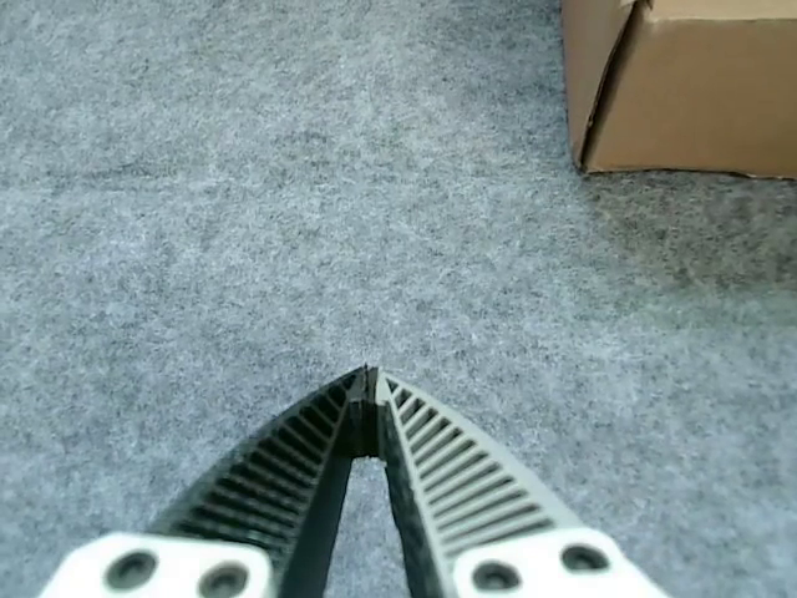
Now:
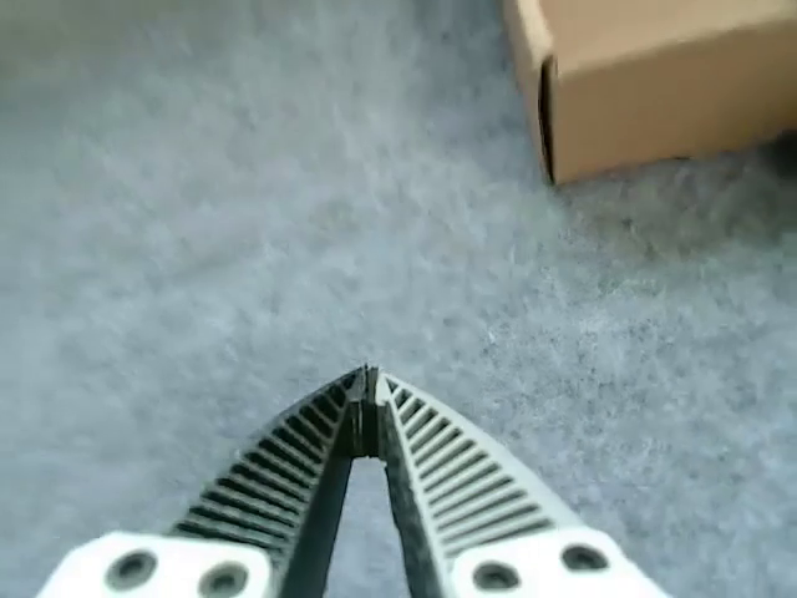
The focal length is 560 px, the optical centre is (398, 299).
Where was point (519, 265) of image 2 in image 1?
[524, 258]
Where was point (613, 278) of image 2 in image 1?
[633, 298]
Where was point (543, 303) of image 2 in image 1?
[544, 310]
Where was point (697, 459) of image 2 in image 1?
[696, 539]
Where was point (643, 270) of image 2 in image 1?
[670, 297]
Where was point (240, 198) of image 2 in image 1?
[193, 99]
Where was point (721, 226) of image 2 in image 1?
[771, 265]
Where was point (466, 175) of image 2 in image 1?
[479, 135]
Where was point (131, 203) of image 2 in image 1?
[52, 75]
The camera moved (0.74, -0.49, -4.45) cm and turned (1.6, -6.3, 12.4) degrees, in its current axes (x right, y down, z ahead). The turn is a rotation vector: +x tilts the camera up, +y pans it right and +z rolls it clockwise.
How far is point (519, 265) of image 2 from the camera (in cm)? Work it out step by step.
Same point in image 1: (524, 258)
Lens distortion: small
Corrected for the turn = (524, 258) rotated by (-1.6, 6.3, -12.4) degrees = (579, 239)
Disparity in x = 579 - 519 = 60 px
Pixels from centre = 579 - 398 = 181 px
Depth = (focal length × move right - pixels from centre × move ahead) / disparity = (560 × 0.74 - 181 × (-4.45)) / 60 = (414.4 - (-805.45)) / 60 = 1219.85 / 60 = 20.3 cm
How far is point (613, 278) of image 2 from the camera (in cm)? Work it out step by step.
Same point in image 1: (633, 298)
Lens distortion: small
Corrected for the turn = (633, 298) rotated by (-1.6, 6.3, -12.4) degrees = (704, 254)
Disparity in x = 704 - 613 = 91 px
Pixels from centre = 704 - 398 = 306 px
Depth = (focal length × move right - pixels from centre × move ahead) / disparity = (560 × 0.74 - 306 × (-4.45)) / 91 = (414.4 - (-1361.7)) / 91 = 1776.1 / 91 = 19.5 cm
